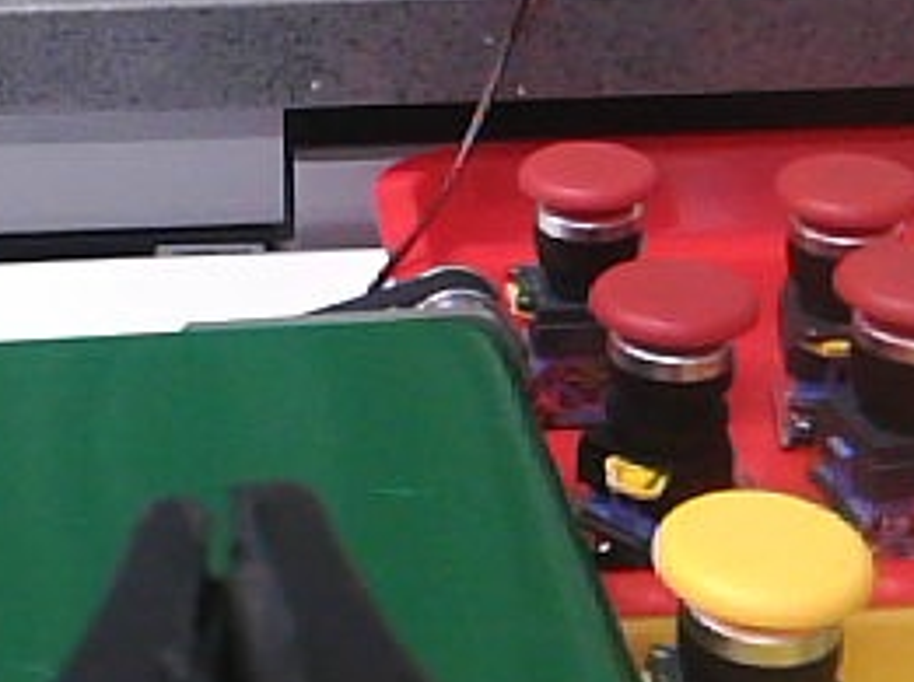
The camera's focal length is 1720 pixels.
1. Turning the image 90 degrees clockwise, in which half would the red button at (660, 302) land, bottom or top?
bottom
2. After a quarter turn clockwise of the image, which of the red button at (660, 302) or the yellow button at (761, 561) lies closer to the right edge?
the red button
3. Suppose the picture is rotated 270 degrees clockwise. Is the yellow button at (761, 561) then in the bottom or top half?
top
